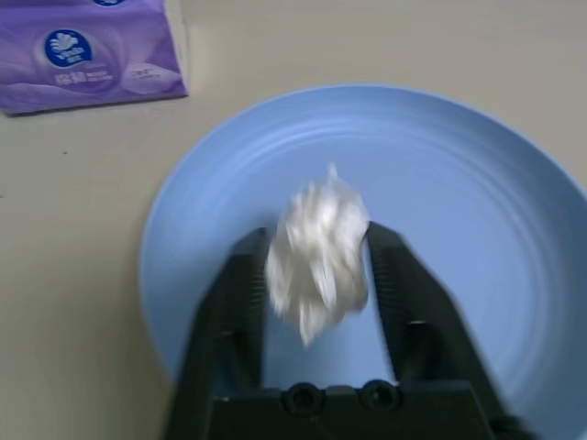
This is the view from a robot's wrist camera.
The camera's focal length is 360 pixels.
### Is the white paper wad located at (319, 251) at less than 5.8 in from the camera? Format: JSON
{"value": true}

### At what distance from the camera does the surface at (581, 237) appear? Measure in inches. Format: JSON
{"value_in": 6.9}

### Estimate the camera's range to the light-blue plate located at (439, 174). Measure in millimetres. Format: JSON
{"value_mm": 206}

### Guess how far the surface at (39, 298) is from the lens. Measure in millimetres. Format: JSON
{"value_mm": 167}

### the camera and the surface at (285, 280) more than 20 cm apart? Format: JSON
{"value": false}

